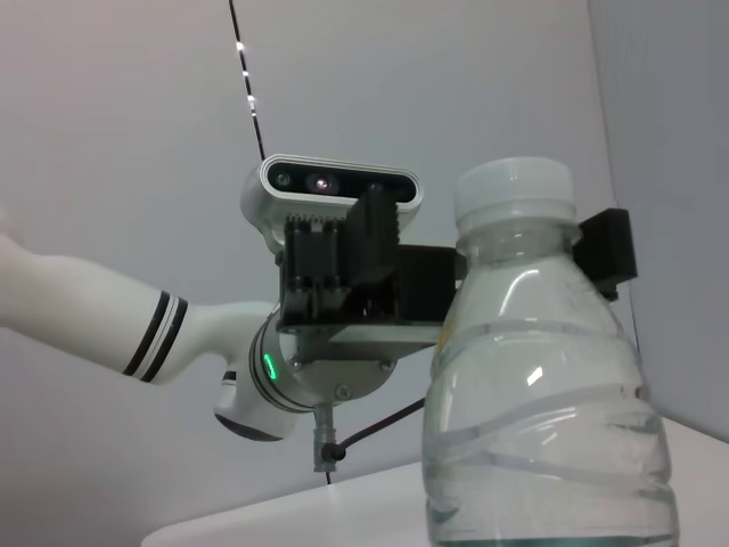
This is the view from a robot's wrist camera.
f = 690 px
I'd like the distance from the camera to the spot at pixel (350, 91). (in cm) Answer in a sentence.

The range from the camera to the spot at pixel (350, 91) is 75.3 centimeters.

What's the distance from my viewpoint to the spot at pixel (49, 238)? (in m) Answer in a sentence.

In this image, the depth of the spot at pixel (49, 238) is roughly 0.694 meters.

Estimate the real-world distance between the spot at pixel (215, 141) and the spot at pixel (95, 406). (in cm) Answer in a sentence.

A straight line from the spot at pixel (215, 141) to the spot at pixel (95, 406) would be 30.0 centimeters long.

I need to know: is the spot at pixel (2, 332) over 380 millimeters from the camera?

yes

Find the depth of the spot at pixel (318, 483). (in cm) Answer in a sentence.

The spot at pixel (318, 483) is at a depth of 78.2 centimeters.

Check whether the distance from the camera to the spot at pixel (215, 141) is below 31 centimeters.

no

